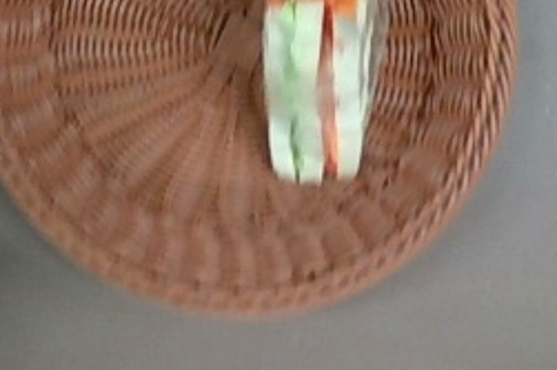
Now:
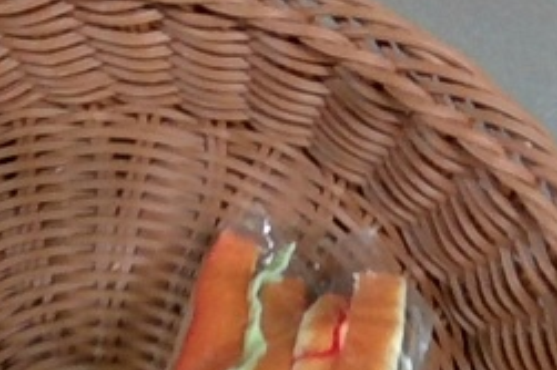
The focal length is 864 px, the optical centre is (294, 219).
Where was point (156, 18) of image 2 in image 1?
out of view
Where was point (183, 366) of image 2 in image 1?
out of view
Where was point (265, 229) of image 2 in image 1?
out of view
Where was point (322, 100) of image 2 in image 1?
out of view
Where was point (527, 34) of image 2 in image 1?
out of view
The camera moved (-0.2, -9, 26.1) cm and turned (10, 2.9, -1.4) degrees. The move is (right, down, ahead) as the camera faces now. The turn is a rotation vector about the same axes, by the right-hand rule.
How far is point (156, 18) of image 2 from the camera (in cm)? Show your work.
In image 1: out of view, so can't triangulate
Estimated depth ≈ 19.7 cm
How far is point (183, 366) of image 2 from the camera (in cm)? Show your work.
In image 1: out of view, so can't triangulate
Estimated depth ≈ 18.1 cm
